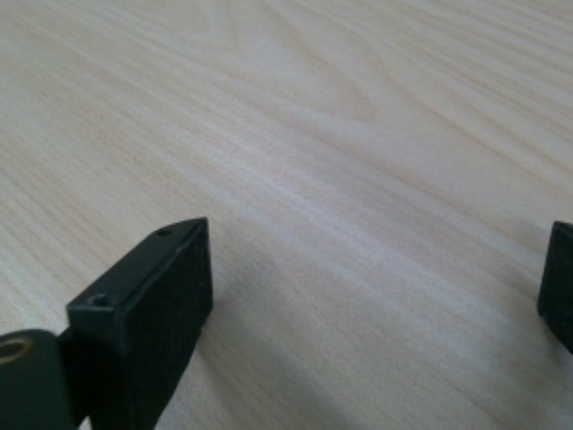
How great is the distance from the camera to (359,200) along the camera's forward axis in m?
0.12

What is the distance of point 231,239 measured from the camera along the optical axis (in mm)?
115

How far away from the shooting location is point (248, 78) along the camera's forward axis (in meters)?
0.14

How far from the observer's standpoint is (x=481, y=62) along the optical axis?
5.37 inches

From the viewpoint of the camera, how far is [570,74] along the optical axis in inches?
5.15

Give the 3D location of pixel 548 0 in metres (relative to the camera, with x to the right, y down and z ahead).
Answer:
(0.099, -0.081, 0.148)

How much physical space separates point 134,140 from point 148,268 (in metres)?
0.07

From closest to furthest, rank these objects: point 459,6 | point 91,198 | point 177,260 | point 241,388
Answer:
point 177,260 → point 241,388 → point 91,198 → point 459,6

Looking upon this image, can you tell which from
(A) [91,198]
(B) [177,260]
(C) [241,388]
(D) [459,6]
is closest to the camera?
(B) [177,260]

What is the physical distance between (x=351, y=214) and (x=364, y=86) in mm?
48

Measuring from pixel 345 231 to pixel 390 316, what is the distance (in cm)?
2.5

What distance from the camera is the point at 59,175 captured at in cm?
13.0

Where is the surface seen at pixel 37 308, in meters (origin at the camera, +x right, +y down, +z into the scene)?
(-0.061, 0.023, 0.111)

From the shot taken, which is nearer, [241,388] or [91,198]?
[241,388]

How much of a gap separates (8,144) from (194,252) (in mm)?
91

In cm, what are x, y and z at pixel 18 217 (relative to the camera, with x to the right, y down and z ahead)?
(-7.3, 0.1, 12.4)

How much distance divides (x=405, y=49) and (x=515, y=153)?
53 millimetres

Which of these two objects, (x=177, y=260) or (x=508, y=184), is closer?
(x=177, y=260)

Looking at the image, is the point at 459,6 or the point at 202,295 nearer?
the point at 202,295

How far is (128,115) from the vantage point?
139 millimetres

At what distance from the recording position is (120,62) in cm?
15.0

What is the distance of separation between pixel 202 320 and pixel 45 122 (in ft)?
0.28

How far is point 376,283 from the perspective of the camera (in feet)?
0.34
